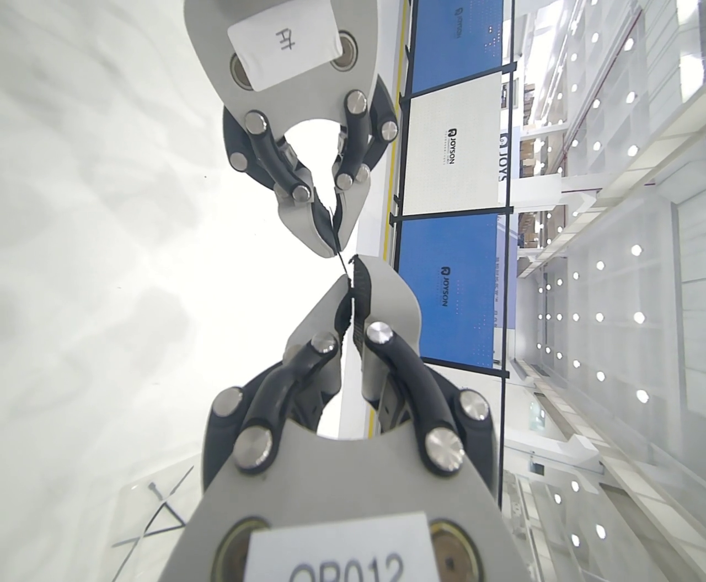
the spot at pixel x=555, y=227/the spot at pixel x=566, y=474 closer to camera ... the spot at pixel x=566, y=474
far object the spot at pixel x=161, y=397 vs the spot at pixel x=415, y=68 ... the spot at pixel x=415, y=68
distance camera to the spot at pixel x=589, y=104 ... 5.6 m
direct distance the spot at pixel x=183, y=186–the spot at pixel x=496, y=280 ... 2.4 m
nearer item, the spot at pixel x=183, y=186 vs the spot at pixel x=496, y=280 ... the spot at pixel x=183, y=186
